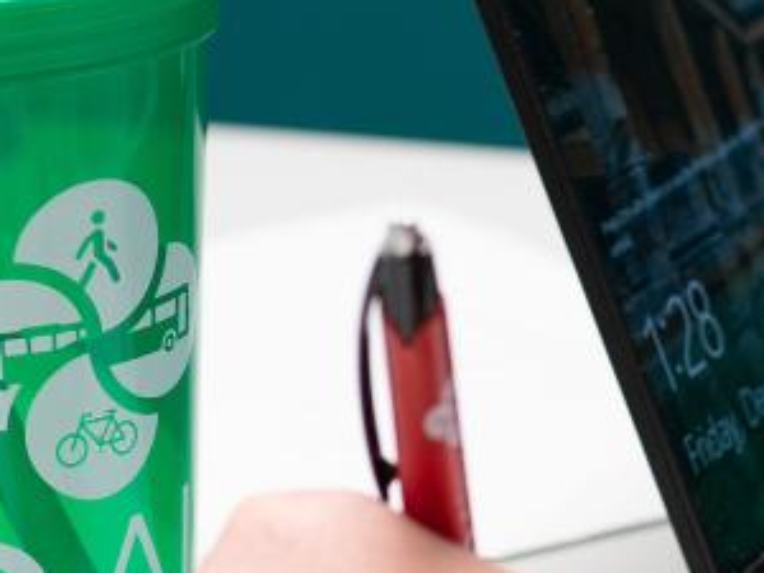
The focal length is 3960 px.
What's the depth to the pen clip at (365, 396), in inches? 26.4 in
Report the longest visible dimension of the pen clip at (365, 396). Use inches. 1.6 in
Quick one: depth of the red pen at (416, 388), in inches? 25.7 in
